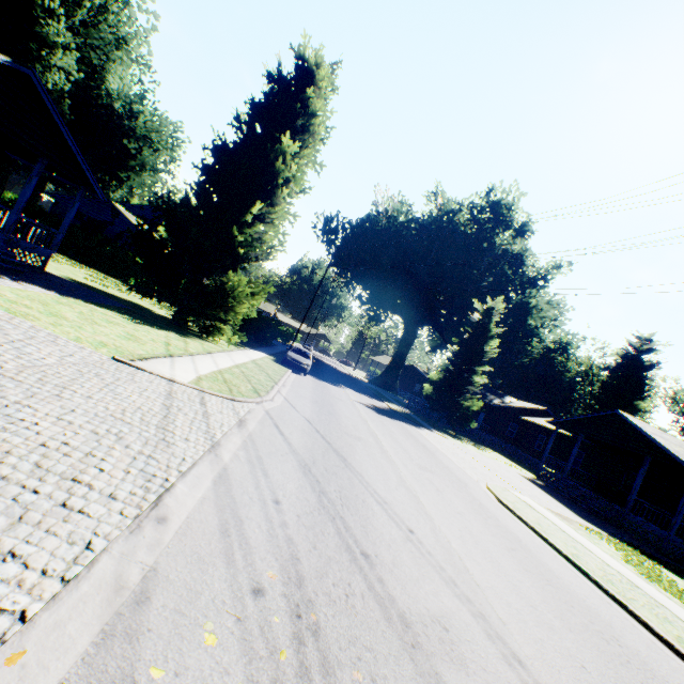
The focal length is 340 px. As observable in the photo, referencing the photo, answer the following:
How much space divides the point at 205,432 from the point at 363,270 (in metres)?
49.0

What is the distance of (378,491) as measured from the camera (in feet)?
24.4

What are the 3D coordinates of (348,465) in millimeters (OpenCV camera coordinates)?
(168, 2978, 8250)

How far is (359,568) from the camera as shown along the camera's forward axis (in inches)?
170

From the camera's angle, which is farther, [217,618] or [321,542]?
[321,542]

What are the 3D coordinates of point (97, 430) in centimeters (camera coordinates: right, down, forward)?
(-326, 118, 457)

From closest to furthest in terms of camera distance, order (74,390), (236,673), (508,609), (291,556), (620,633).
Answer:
(236,673)
(291,556)
(508,609)
(74,390)
(620,633)

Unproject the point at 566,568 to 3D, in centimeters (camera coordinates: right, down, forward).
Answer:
(540, 543, 821)

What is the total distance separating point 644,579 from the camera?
10039 millimetres

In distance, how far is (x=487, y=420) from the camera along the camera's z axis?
4044cm

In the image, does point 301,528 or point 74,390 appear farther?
point 74,390

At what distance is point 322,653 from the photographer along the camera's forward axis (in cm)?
287

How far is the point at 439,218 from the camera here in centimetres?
5697

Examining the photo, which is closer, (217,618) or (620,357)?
(217,618)

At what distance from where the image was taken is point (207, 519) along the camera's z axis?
12.8ft

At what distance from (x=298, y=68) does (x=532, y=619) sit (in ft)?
80.4

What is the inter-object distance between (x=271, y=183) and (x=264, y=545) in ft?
61.1

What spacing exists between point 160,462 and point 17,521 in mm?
1850

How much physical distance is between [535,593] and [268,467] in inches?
203

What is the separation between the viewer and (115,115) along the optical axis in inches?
1000

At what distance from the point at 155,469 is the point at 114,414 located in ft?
5.03

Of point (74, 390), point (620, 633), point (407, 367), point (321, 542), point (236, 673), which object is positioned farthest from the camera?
point (407, 367)

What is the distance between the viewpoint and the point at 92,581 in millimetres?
2559
